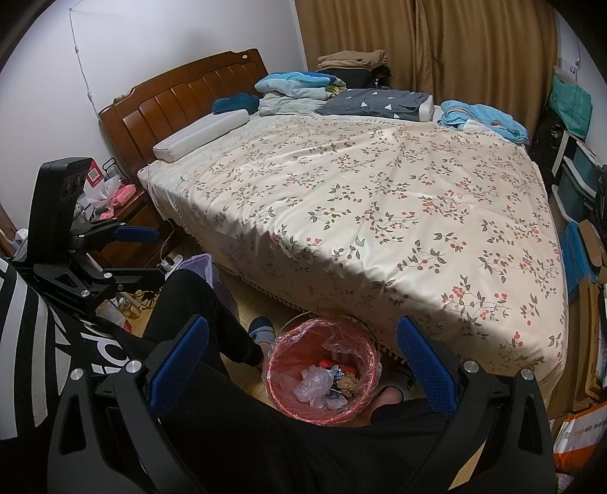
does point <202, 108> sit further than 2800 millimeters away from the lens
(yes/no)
no
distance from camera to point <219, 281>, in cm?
83.3 centimeters
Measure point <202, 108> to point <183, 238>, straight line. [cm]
97.2 centimeters
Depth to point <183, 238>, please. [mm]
1410 millimeters
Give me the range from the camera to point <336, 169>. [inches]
27.6 inches
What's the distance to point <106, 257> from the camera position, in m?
1.003 meters
